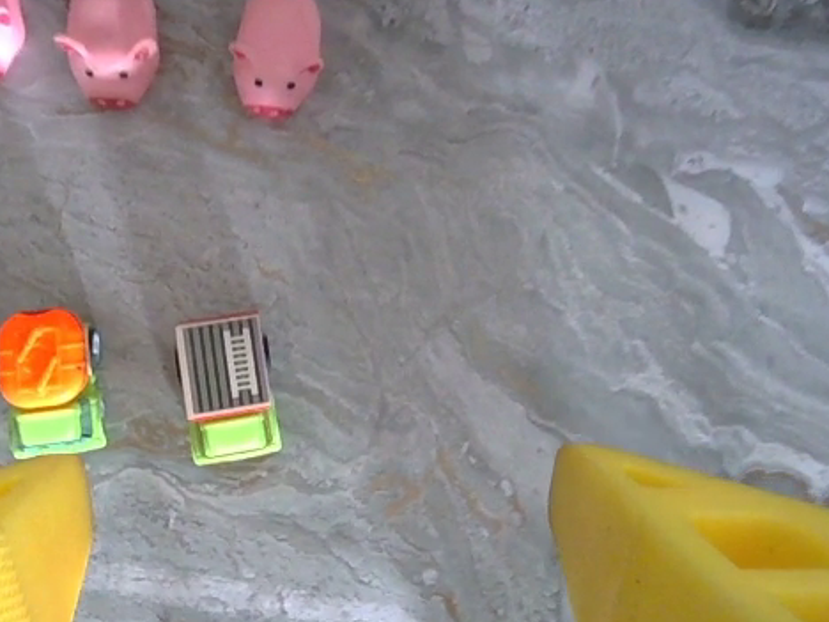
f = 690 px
If the striped-top car @ [224, 358] tows the orange-topped car @ [50, 349] behind it, which way is the pair heading in the image, left or right? right
Facing the camera, which way do I nudge the striped-top car @ [224, 358] so it gets nearer the orange-topped car @ [50, 349], my right or left? right
